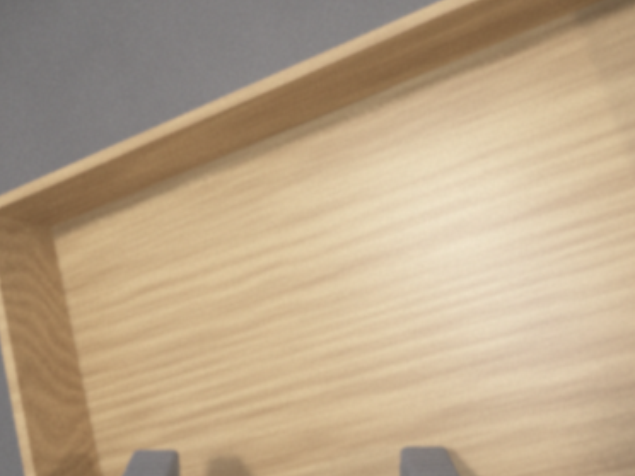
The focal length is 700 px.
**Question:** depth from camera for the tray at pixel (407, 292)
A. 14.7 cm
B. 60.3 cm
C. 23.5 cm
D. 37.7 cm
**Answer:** A. 14.7 cm

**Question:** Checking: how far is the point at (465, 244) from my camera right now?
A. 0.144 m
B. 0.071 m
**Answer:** A. 0.144 m

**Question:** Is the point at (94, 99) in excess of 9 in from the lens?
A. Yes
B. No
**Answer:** B. No

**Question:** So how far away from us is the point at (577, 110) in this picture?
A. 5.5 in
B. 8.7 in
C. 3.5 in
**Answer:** A. 5.5 in

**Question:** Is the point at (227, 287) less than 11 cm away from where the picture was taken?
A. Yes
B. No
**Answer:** B. No

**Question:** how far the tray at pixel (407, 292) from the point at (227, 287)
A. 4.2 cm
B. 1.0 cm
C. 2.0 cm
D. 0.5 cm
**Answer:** A. 4.2 cm

